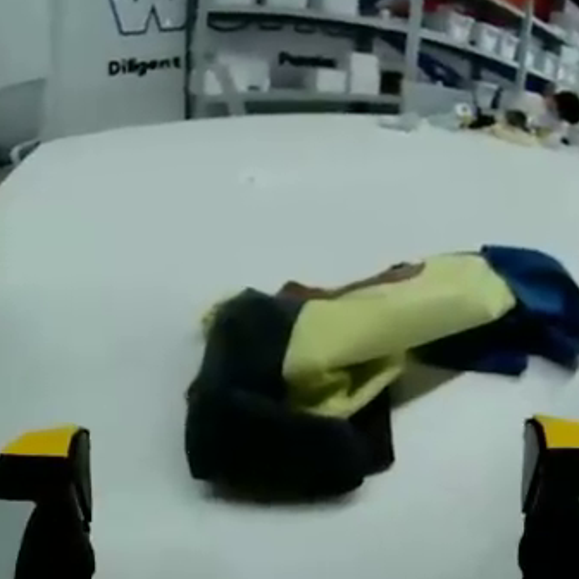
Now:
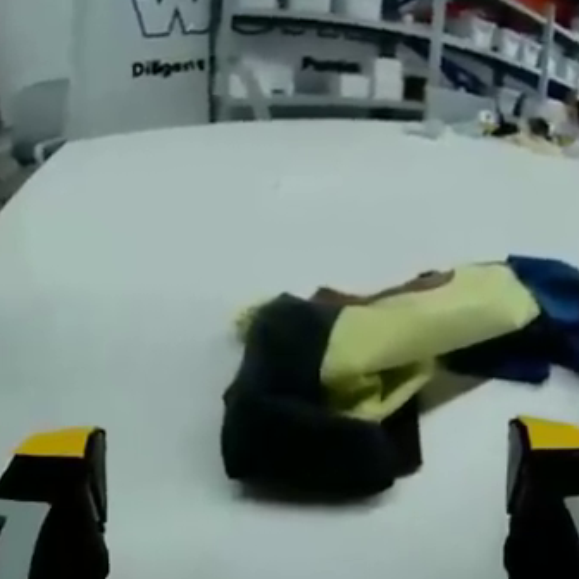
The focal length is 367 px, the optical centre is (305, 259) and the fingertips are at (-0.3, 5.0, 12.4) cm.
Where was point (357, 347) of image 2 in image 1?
[322, 341]
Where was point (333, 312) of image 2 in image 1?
[296, 307]
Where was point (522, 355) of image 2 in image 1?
[499, 347]
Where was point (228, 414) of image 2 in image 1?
[191, 412]
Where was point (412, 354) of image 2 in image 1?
[381, 347]
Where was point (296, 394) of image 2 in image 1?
[258, 391]
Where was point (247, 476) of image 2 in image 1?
[211, 475]
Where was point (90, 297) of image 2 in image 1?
[62, 297]
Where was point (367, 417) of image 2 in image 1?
[333, 414]
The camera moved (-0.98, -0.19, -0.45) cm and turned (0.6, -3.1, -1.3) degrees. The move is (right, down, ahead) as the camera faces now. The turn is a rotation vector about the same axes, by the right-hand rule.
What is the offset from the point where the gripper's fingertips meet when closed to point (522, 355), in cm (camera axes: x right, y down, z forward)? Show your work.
Same point in image 1: (499, 347)
Lens distortion: too large to triangulate
Estimated depth: about 25.1 cm
Right of the camera: about 17.6 cm
Down from the camera: about 7.8 cm
Offset = (right, down, depth) - fingertips = (17.6, 7.8, 25.1) - (-0.3, 5.0, 12.4) = (17.9, 2.8, 12.7) cm
Is that point where the fingertips would close? no
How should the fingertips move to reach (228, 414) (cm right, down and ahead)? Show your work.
Same point in image 1: (191, 412)
Lens distortion: too large to triangulate
Estimated depth: about 16.5 cm
Right of the camera: about -3.8 cm
Down from the camera: about 7.6 cm
Offset = (right, down, depth) - fingertips = (-3.8, 7.6, 16.5) - (-0.3, 5.0, 12.4) = (-3.5, 2.6, 4.1) cm
Is that point where the fingertips would close? no
